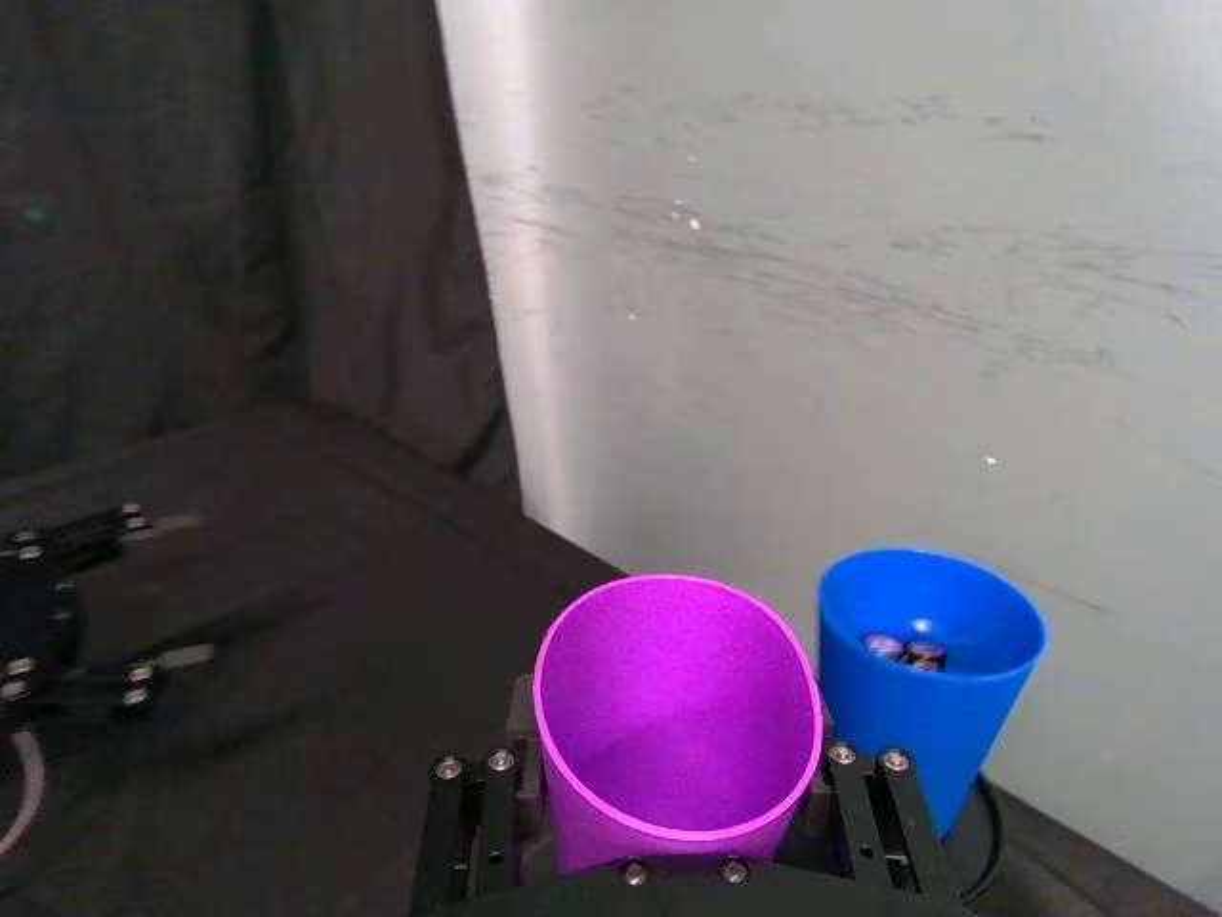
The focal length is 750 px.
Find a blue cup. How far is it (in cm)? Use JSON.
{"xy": [905, 593], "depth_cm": 25.2}
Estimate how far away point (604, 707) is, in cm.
16.9
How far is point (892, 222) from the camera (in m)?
0.586
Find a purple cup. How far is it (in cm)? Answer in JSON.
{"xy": [676, 696], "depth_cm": 17.0}
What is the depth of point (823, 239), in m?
0.635
